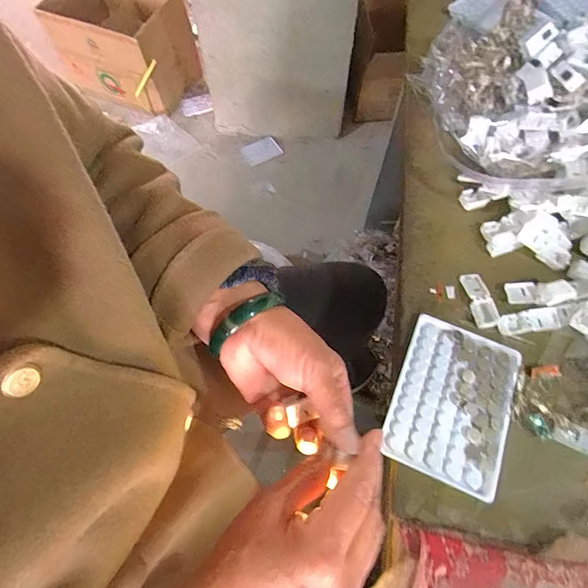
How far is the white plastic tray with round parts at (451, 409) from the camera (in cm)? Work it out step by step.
Opposite edges: (480, 336), (432, 479)
Actual span ≈ 12.7 cm
Span in the image = √((480 − 432)² + (479 − 336)²) = 151 px
Focal length ≈ 390 px
Depth = focal length × actual span / span in the image = 390 × 12.7 / 151 = 32.8 cm
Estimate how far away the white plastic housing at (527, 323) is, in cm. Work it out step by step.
Opposite edges: (496, 326), (564, 316)
Actual span ≈ 6.2 cm
Span in the image = √((564 − 496)² + (326 − 316)²) = 69 px
Depth = focal length × actual span / span in the image = 390 × 6.2 / 69 = 35.0 cm
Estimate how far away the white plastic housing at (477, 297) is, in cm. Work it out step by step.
Opposite edges: (469, 274), (490, 328)
Actual span ≈ 5.4 cm
Span in the image = √((490 − 469)² + (328 − 274)²) = 58 px
Depth = focal length × actual span / span in the image = 390 × 5.4 / 58 = 36.3 cm
